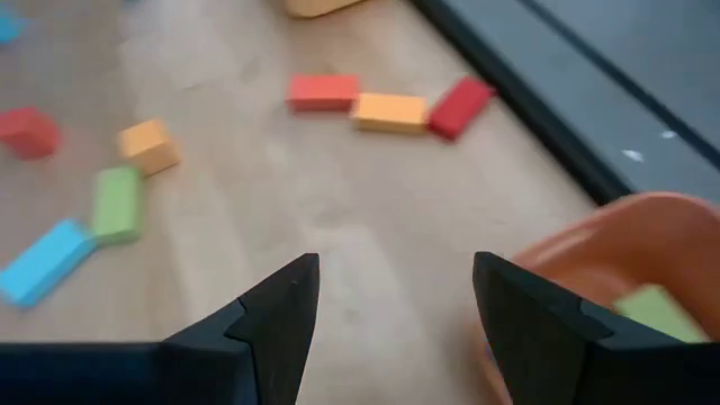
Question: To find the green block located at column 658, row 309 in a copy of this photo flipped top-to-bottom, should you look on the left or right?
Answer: right

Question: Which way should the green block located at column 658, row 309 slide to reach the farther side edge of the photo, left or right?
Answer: left

